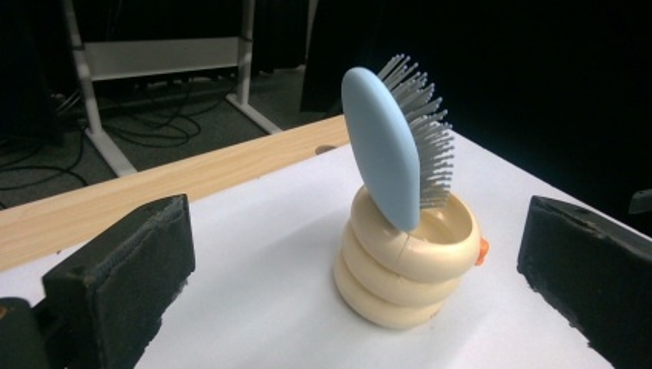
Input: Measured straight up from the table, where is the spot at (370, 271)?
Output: It's 2.3 inches up.
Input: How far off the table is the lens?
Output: The camera is at 9.8 inches.
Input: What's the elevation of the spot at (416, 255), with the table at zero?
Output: Its height is 3.6 inches.
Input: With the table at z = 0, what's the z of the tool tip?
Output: The drop is 7.0 inches.
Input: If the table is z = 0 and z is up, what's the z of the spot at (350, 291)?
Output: It's 0.9 inches up.
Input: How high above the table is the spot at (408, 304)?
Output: Its height is 1.7 inches.
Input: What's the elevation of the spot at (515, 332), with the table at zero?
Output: It's 0.0 inches up.
